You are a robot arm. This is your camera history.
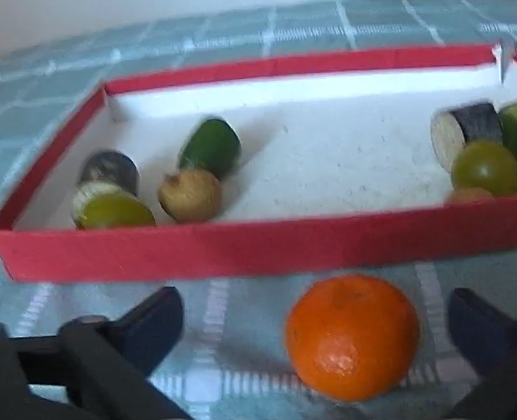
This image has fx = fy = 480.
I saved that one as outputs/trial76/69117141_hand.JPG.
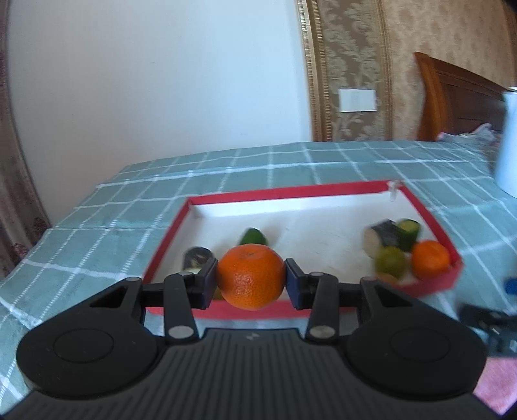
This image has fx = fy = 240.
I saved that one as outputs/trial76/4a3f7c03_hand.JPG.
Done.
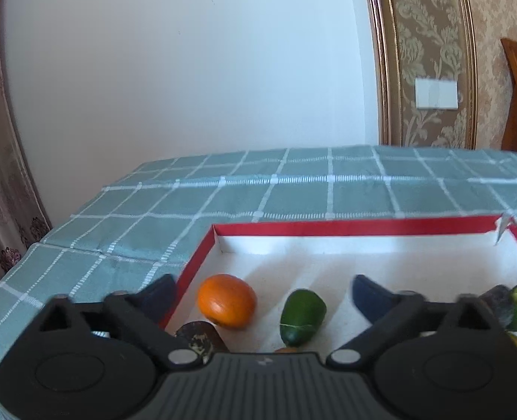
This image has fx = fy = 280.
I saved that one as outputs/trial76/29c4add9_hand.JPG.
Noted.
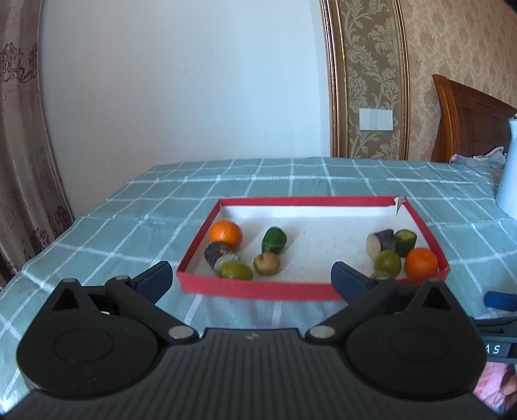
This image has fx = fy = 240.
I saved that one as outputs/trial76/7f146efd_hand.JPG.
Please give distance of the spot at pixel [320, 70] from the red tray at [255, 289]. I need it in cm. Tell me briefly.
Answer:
87.8 centimeters or so.
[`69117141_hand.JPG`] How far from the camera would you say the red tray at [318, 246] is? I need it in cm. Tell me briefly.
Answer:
19.3 centimeters from the camera.
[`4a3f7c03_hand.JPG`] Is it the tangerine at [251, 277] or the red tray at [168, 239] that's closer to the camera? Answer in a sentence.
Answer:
The tangerine is nearer the lens.
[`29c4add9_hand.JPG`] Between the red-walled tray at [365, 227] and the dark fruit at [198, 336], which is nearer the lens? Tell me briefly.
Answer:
The dark fruit, by the look of it.
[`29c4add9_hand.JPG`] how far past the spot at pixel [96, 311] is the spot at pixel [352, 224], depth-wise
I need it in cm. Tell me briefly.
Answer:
By about 17.2 centimeters.
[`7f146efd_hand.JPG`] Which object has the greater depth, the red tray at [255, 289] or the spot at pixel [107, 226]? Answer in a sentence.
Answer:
The spot at pixel [107, 226] sits farther back.
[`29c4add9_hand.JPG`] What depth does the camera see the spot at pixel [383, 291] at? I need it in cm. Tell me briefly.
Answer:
Depth: 10.8 centimeters.
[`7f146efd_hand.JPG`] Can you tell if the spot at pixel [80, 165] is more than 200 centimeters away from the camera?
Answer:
nope
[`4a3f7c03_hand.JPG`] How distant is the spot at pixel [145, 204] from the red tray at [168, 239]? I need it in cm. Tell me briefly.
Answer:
About 19.3 centimeters, straight-line.
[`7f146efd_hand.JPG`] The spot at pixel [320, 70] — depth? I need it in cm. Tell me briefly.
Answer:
80.9 centimeters, roughly.
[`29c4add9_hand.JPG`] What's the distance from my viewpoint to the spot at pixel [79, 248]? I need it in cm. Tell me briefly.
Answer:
Roughly 33.9 centimeters.
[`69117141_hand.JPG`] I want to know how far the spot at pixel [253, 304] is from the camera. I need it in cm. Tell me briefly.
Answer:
19.7 centimeters or so.
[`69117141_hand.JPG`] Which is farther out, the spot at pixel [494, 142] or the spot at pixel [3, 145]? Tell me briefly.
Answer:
The spot at pixel [3, 145], I'd say.
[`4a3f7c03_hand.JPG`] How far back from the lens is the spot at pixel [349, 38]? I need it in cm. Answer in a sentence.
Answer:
The depth is 69.9 centimeters.
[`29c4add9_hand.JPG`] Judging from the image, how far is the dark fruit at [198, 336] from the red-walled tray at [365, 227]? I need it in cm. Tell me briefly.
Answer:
Around 17.9 centimeters, point to point.
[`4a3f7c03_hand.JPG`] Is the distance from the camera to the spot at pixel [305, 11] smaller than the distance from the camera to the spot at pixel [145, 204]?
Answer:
nope
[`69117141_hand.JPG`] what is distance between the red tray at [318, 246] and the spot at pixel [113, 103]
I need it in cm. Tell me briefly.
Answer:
About 23.5 centimeters, straight-line.
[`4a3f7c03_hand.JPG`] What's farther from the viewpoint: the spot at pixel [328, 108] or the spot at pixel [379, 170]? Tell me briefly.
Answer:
Farther: the spot at pixel [328, 108]
